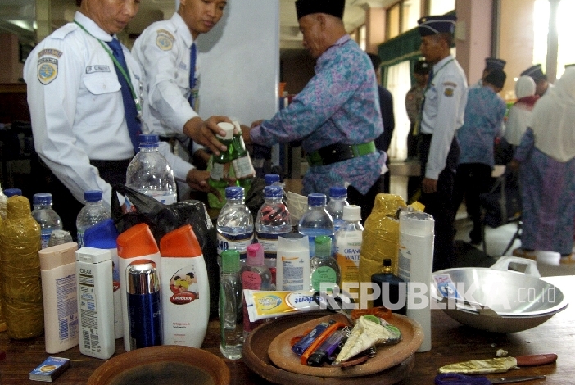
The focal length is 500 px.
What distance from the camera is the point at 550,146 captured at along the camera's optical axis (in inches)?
163

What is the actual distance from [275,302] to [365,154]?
4.92ft

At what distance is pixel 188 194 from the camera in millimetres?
2645

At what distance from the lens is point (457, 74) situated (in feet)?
11.8

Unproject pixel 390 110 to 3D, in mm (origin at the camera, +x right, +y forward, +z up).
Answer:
(877, 4292, 704)

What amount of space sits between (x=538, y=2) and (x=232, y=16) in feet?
16.5

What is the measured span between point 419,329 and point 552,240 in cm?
386

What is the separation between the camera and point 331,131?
2.34m

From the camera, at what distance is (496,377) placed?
35.2 inches

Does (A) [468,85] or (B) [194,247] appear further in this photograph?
(A) [468,85]

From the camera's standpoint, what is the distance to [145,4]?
961cm

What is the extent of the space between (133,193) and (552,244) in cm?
406

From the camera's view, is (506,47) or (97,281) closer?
(97,281)

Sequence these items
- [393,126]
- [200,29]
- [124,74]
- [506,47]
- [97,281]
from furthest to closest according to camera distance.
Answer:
1. [506,47]
2. [393,126]
3. [200,29]
4. [124,74]
5. [97,281]

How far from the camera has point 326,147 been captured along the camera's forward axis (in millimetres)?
2372

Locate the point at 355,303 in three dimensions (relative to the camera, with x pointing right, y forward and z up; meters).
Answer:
(0.14, 1.04, -0.23)

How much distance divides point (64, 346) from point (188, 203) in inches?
14.6

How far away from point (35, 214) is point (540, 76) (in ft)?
18.3

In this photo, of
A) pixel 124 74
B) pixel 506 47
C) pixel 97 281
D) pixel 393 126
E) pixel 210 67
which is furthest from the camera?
pixel 506 47

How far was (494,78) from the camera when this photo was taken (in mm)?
5011

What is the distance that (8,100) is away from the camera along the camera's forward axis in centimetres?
532

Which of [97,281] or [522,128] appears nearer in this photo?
[97,281]

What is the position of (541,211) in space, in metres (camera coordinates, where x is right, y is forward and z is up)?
(2.11, 4.25, -0.16)
